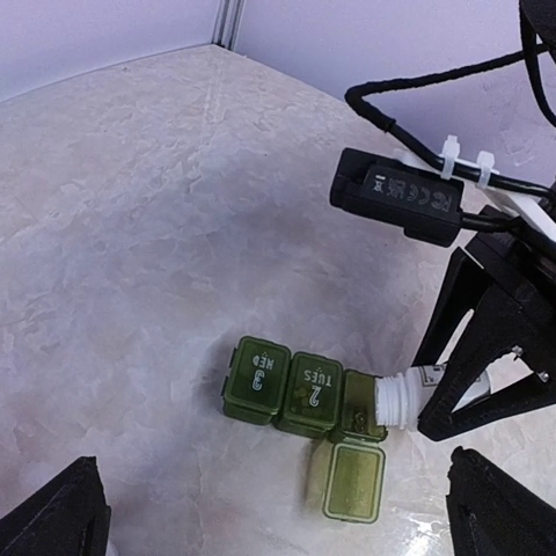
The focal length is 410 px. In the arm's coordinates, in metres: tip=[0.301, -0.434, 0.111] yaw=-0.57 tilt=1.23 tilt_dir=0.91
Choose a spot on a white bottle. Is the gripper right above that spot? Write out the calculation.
White bottle: pixel (402, 394)
Going straight down, the gripper lands at: (226, 533)
Offset right in the picture ≈ 0.076 m
Offset up in the picture ≈ 0.058 m
Picture right, in the arm's axes = (cos(yaw), sin(yaw)) = (cos(-0.57), sin(-0.57)) = (0.842, -0.540)
Picture up, in the arm's axes = (-sin(yaw), cos(yaw)) = (0.540, 0.842)
Move = offset right * picture right + offset up * picture up = 0.076 * (0.842, -0.540) + 0.058 * (0.540, 0.842) = (0.095, 0.008) m
Target = tip + move = (0.301, -0.434) + (0.095, 0.008) = (0.396, -0.426) m
Length of the move = sqrt(0.095^2 + 0.008^2) = 0.095 m
Lined up (within 0.02 m)? 0.095 >= 0.02, so no
